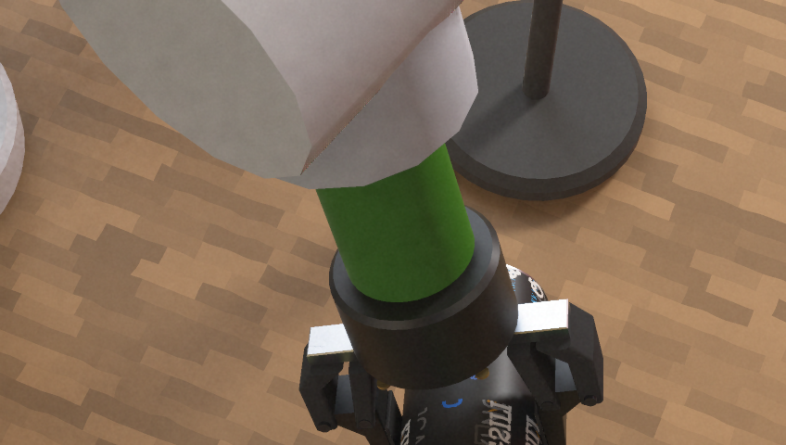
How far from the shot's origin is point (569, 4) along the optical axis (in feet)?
3.506

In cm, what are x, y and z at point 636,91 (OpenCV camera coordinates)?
(11.9, -6.4, 102.4)

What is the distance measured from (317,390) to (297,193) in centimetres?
29.1

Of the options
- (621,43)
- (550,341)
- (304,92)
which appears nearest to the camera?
(304,92)

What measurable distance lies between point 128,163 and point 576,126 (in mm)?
219

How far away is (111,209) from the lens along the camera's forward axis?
3.312 feet

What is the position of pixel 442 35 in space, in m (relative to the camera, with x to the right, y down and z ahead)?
(0.014, -0.054, 0.608)

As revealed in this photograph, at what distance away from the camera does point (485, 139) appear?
3.314 ft

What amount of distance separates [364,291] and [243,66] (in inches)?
5.83

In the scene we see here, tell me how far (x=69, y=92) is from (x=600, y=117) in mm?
263

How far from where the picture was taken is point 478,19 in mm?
1042

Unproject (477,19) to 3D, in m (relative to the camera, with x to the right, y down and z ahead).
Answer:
(0.042, -0.101, 1.042)

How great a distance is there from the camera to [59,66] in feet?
3.433

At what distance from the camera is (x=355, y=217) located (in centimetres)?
65.5

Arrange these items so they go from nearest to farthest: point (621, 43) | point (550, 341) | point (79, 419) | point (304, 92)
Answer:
point (304, 92) → point (550, 341) → point (79, 419) → point (621, 43)

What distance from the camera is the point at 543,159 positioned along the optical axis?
1.006 m

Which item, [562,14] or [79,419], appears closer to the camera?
[79,419]

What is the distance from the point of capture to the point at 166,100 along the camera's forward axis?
0.611 metres

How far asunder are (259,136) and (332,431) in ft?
1.288

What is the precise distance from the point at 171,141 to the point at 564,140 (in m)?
0.193

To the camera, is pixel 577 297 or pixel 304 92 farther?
pixel 577 297

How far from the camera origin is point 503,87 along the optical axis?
102.4 centimetres

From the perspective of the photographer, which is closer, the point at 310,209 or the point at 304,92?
the point at 304,92
